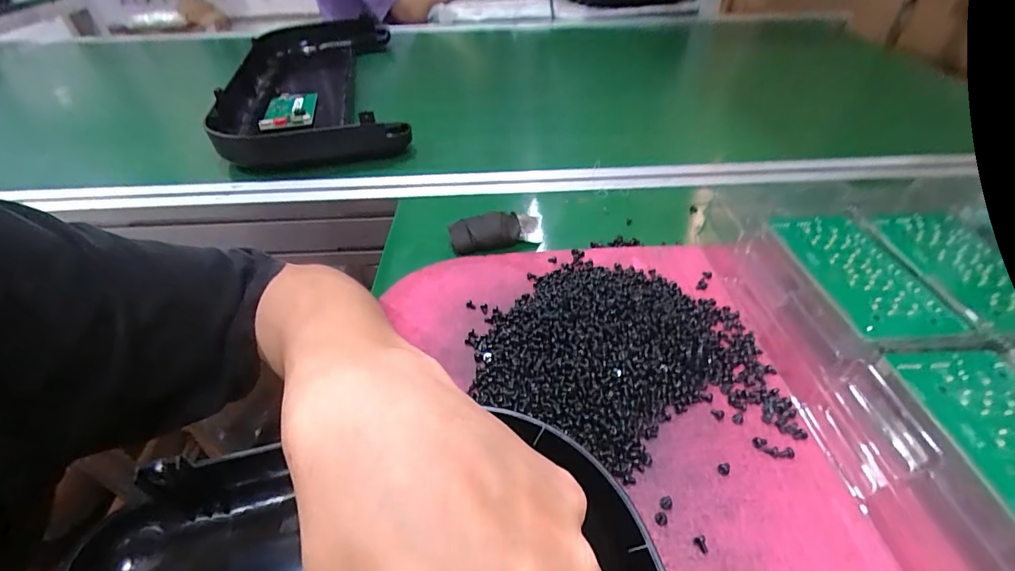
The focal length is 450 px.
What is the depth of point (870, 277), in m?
0.263
